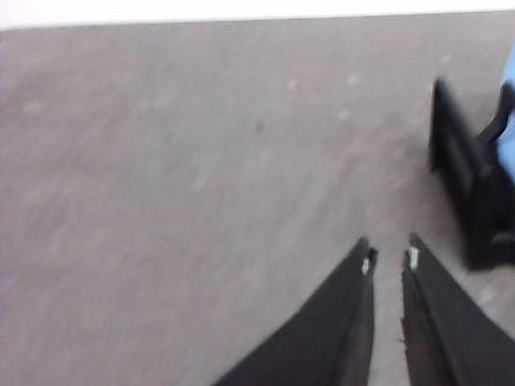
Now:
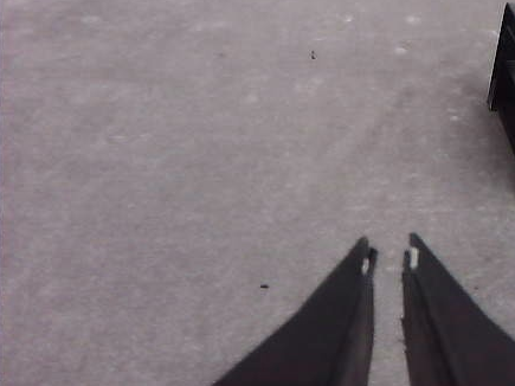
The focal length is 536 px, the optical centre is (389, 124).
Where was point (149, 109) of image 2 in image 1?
[101, 204]
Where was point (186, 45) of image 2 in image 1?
[133, 127]
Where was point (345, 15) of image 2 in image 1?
[288, 80]
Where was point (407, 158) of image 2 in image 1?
[357, 231]
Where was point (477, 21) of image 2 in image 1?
[416, 77]
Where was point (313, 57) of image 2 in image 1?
[260, 129]
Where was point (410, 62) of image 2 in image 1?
[354, 126]
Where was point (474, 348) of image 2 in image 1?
on the gripper
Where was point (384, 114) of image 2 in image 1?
[332, 186]
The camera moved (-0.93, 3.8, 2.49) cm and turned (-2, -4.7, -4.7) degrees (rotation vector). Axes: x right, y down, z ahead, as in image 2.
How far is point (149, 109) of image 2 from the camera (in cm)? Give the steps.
Match in image 1: (101, 204)
Lens distortion: small
With the camera's turn undone = (101, 204) rotated by (2, 4.7, 4.7) degrees = (152, 161)
Parallax in y = 161 - 109 = 52 px
Pixels from centre = 161 - 124 = 37 px
Depth = (focal length * move down - pixels from centre * move ahead) / parallax = (536 * 3.8 - 37 * 2.49) / 52 = (2036.8 - 92.13) / 52 = 1944.67 / 52 = 37.4 cm
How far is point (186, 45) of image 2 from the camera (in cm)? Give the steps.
Match in image 1: (133, 127)
Lens distortion: small
With the camera's turn undone = (133, 127) rotated by (2, 4.7, 4.7) degrees = (186, 90)
Parallax in y = 90 - 45 = 45 px
Pixels from centre = 90 - 124 = -34 px
Depth = (focal length * move down - pixels from centre * move ahead) / parallax = (536 * 3.8 - (-34) * 2.49) / 45 = (2036.8 - (-84.66)) / 45 = 2121.46 / 45 = 47.1 cm
